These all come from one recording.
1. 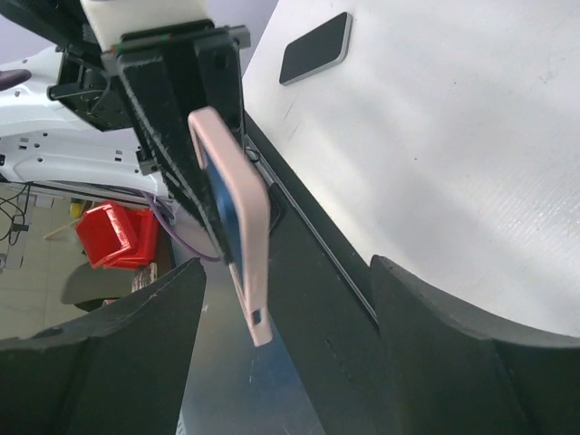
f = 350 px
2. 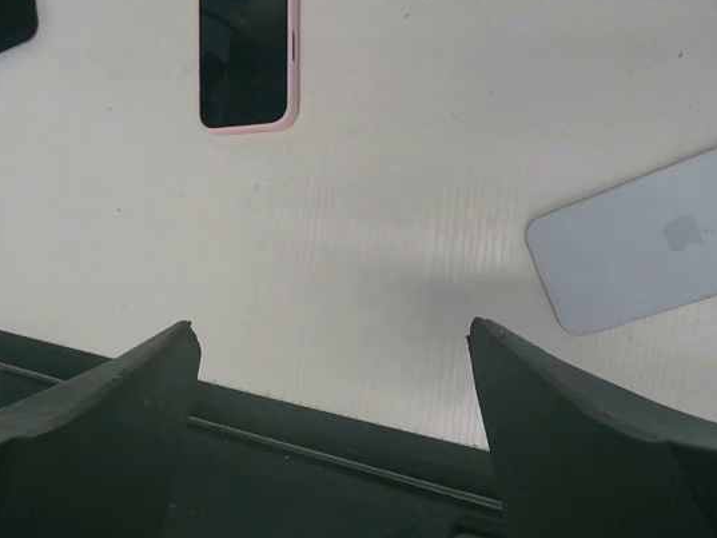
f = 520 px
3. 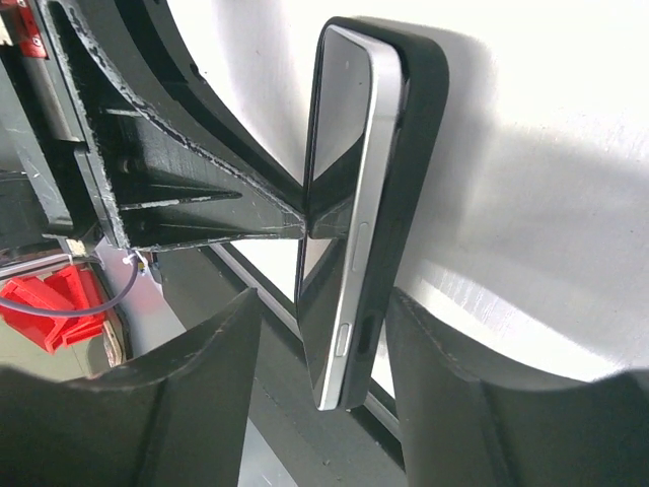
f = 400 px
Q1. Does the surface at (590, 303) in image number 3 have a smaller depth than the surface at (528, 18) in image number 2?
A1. Yes

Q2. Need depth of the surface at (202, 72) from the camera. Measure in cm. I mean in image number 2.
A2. 36.1

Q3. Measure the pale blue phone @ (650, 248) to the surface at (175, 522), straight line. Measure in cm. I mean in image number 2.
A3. 37.3

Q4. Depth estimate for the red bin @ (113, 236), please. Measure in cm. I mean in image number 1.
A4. 81.6

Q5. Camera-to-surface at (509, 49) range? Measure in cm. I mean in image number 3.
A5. 11.0

